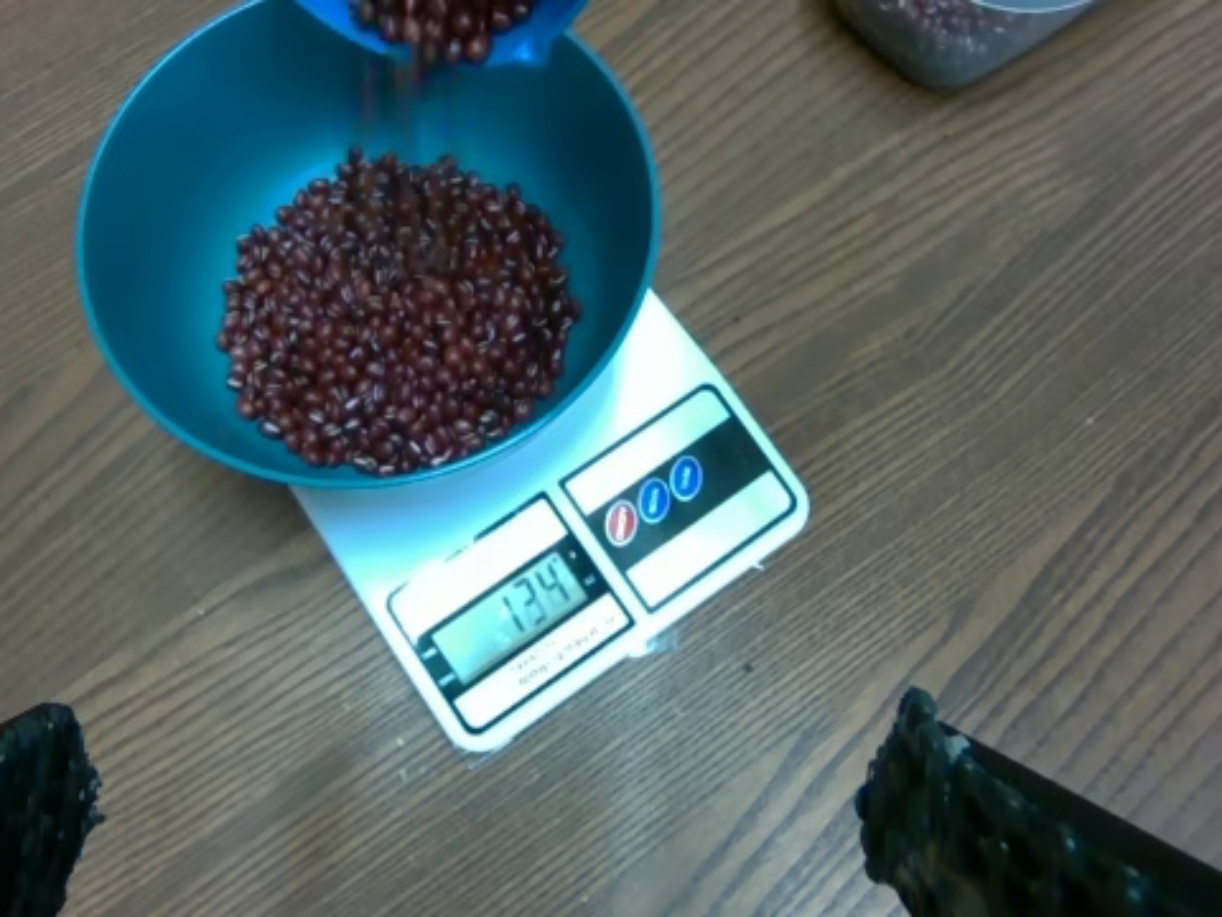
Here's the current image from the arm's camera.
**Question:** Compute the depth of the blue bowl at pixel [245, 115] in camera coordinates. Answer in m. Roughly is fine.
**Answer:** 0.28 m

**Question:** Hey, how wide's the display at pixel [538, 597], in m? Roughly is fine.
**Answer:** 0.02 m

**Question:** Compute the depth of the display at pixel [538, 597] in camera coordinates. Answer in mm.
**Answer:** 290 mm

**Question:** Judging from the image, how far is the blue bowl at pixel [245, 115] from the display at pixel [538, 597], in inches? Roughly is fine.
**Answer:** 8 in

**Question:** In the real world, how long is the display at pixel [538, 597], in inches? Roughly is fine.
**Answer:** 2 in

